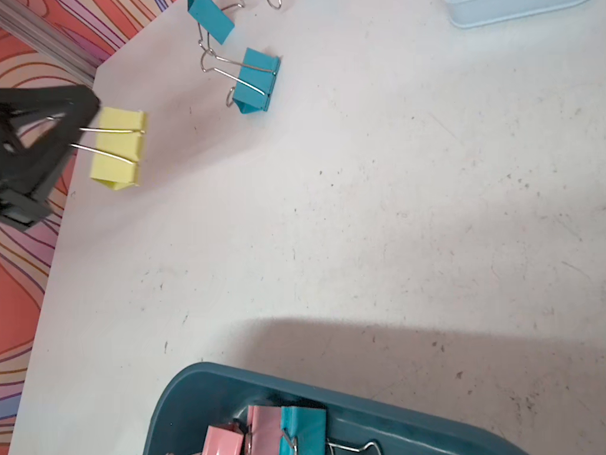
[INFO] point (445, 147) distance from viewpoint: 274 mm
[INFO] point (446, 75)-point (68, 330) closer to camera: point (446, 75)
[INFO] closest between point (209, 7) and point (257, 306): point (257, 306)
